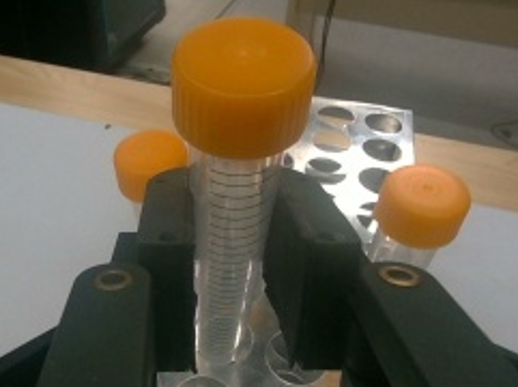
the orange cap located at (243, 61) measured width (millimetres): 18
